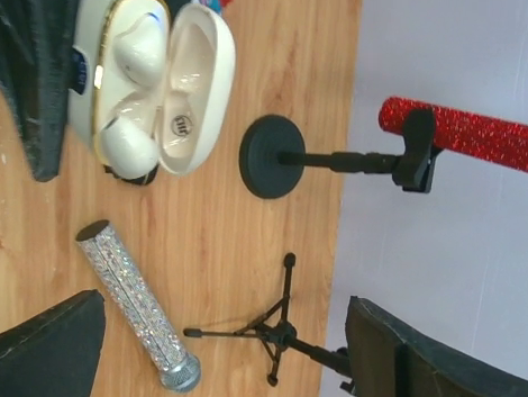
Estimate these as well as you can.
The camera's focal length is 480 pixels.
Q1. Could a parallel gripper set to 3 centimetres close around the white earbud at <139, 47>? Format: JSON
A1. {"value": true}

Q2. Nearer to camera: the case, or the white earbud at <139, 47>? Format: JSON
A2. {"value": "white earbud"}

